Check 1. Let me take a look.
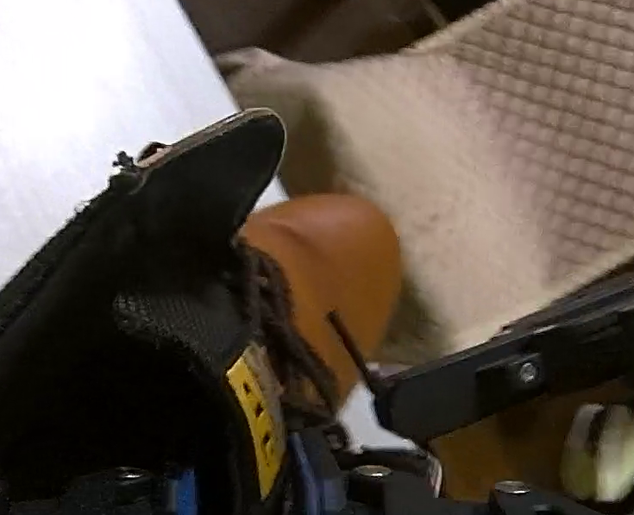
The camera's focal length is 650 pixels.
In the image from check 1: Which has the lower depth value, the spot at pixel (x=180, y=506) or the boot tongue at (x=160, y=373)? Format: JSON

{"value": "spot at pixel (x=180, y=506)"}

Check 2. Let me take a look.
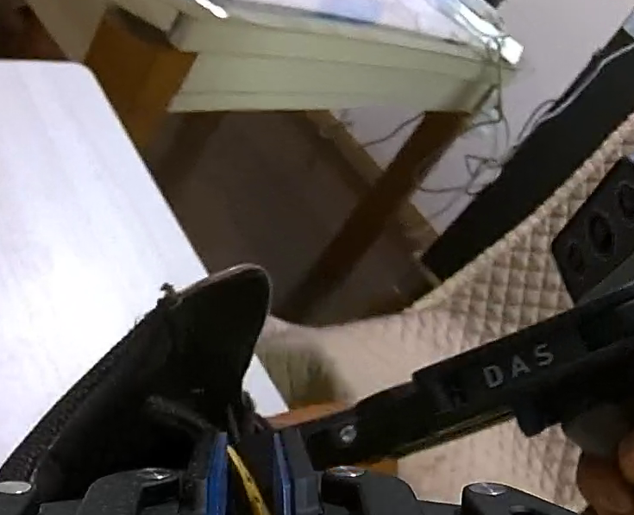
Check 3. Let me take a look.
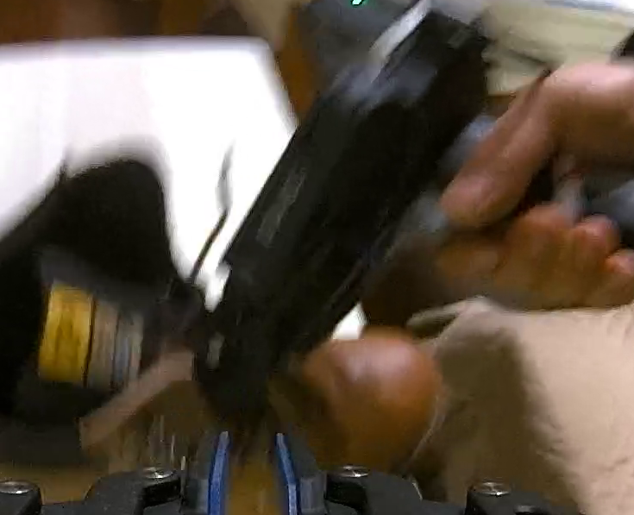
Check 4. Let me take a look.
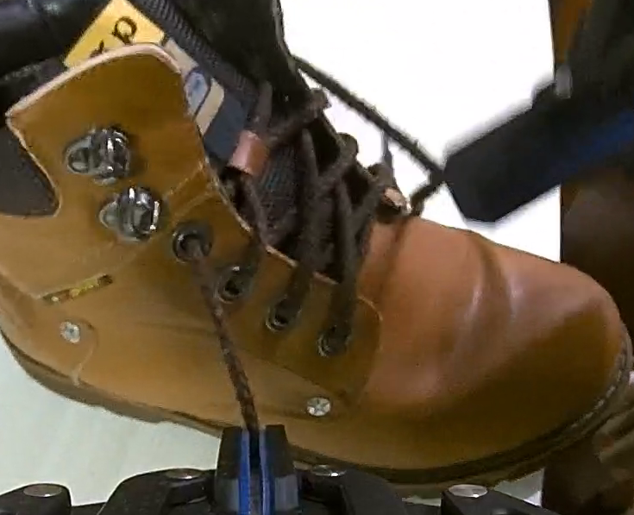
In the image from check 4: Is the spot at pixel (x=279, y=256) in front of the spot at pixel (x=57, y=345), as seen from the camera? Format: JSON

{"value": true}

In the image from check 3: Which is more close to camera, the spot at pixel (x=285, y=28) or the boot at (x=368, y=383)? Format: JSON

{"value": "boot at (x=368, y=383)"}

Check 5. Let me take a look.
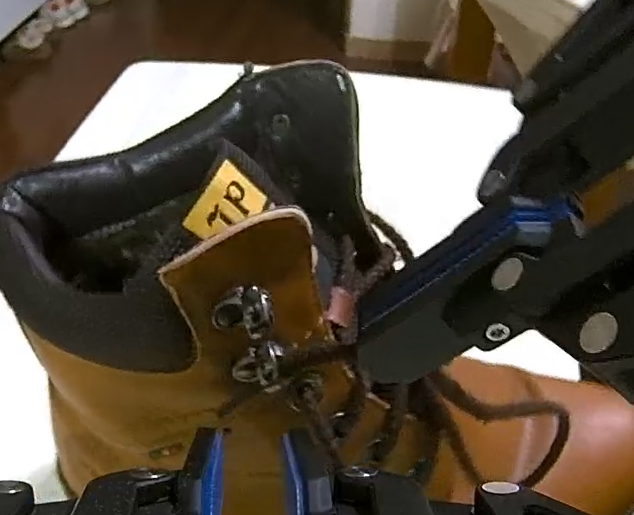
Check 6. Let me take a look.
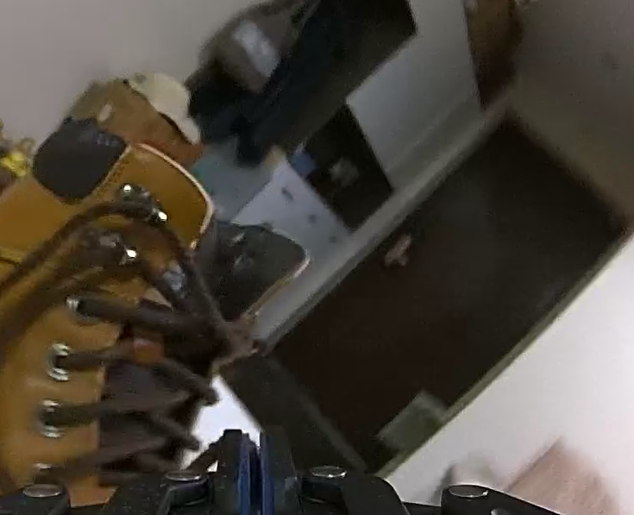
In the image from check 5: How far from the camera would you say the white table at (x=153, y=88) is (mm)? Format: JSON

{"value_mm": 600}

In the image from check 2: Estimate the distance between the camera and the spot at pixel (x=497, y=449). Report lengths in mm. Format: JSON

{"value_mm": 871}

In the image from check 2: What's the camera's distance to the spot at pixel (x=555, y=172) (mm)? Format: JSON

{"value_mm": 1398}

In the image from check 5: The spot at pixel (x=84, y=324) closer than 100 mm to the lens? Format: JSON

{"value": false}

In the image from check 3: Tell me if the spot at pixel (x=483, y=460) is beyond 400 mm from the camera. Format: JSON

{"value": true}

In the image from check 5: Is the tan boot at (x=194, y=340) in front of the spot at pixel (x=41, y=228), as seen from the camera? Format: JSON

{"value": true}

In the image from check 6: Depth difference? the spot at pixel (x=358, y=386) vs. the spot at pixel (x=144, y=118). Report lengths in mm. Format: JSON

{"value_mm": 1708}

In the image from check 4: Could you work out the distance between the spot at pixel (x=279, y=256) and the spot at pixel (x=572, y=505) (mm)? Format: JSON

{"value_mm": 929}

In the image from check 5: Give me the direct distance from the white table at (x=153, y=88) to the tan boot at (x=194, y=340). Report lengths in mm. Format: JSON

{"value_mm": 500}

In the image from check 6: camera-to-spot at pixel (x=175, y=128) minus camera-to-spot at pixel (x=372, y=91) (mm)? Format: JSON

{"value_mm": -605}

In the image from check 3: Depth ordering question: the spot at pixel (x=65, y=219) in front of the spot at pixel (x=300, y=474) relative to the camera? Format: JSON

{"value": false}

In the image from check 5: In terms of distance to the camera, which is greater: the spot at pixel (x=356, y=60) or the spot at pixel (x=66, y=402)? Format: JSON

{"value": "spot at pixel (x=356, y=60)"}

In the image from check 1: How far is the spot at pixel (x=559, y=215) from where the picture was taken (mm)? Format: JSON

{"value_mm": 895}

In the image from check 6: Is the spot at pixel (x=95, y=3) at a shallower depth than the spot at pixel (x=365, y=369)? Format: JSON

{"value": true}

